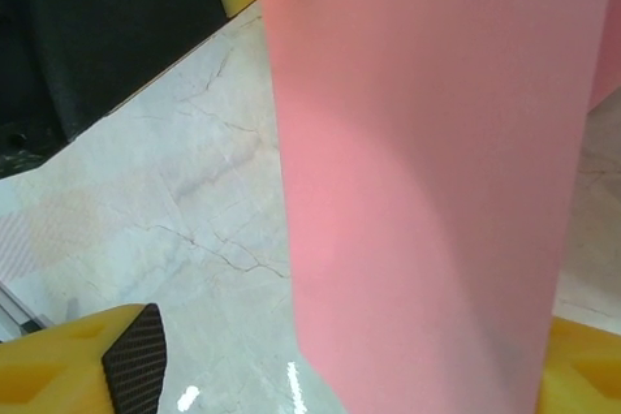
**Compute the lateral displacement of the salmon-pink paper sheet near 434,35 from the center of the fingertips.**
2.6 centimeters to the right.

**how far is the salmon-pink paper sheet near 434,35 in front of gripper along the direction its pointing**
About 3.9 centimeters.

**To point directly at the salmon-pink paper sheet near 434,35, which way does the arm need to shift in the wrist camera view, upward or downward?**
Up.

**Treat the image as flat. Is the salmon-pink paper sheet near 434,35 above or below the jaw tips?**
Above.

